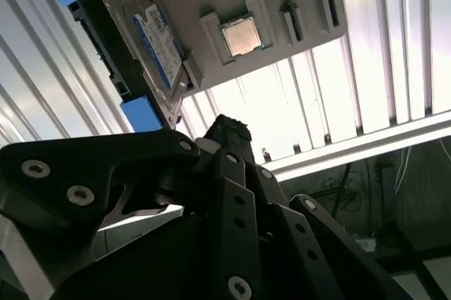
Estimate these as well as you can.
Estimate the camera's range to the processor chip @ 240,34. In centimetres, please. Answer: The distance from the camera to the processor chip @ 240,34 is 32 cm.
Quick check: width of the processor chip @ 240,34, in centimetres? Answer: The processor chip @ 240,34 has a width of 3 cm.
